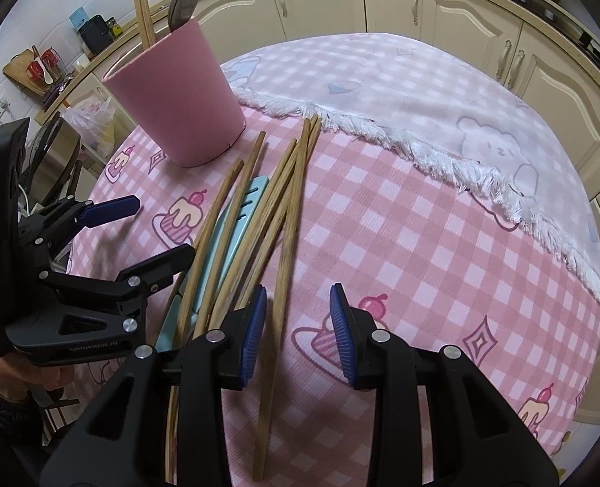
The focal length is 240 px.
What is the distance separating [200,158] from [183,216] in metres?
0.050

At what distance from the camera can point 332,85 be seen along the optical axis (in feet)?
0.605

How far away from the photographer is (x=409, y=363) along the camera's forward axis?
0.063 m

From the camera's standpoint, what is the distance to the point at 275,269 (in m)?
0.142

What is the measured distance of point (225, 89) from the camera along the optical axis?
15.5cm

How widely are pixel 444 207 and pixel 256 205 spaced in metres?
0.122

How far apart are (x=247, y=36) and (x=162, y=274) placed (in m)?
1.125

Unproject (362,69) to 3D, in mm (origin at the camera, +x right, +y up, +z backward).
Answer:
(63, 173, -190)

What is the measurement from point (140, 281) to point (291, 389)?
3.86 inches

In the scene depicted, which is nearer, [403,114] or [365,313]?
[365,313]

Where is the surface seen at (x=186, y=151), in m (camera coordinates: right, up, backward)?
(-0.090, 0.072, -0.168)

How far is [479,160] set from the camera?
131 millimetres

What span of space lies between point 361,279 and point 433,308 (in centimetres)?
4.5

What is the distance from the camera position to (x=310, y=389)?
0.114m

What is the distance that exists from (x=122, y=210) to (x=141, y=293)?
0.107 m

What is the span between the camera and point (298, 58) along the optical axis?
0.217 meters

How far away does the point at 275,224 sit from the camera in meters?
0.149

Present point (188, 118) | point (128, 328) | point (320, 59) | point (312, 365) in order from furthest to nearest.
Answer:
point (320, 59) → point (188, 118) → point (312, 365) → point (128, 328)

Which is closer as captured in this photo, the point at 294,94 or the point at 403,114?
the point at 403,114

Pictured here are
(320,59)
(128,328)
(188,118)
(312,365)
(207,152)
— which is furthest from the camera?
(320,59)

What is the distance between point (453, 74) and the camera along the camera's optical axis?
0.552 ft

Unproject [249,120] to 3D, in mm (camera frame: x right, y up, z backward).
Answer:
(-45, 108, -192)

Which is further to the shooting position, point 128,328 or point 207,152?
point 207,152
